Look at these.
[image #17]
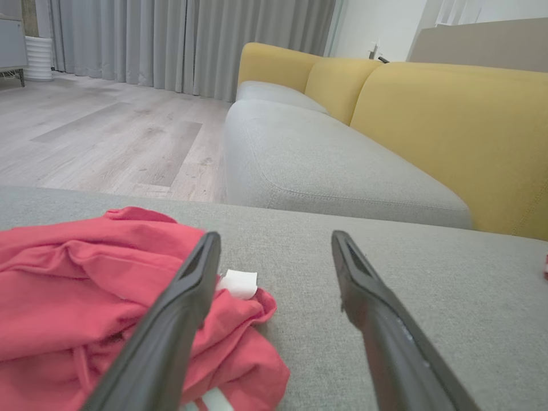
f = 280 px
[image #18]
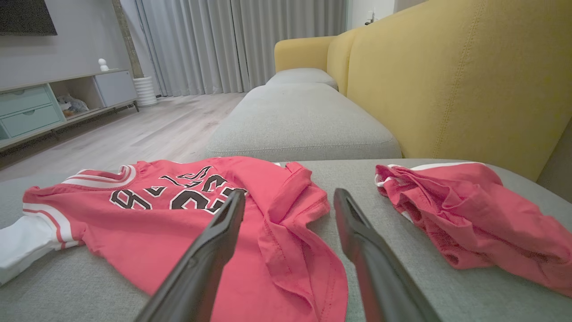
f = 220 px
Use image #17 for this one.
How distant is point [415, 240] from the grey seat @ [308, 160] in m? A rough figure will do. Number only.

0.35

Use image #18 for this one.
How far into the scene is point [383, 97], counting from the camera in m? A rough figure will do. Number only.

0.79

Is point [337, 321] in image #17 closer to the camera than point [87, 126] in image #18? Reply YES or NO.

YES

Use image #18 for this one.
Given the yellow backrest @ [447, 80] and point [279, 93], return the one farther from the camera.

point [279, 93]

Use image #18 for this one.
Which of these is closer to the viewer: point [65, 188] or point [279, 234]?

point [279, 234]

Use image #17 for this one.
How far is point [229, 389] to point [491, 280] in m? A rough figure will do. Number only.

0.31

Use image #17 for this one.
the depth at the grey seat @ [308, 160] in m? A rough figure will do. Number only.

0.66

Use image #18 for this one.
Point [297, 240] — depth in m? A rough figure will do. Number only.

0.20

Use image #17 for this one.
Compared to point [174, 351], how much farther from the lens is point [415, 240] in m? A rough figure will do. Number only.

0.30

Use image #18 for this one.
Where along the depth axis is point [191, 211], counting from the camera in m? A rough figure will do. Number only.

0.24

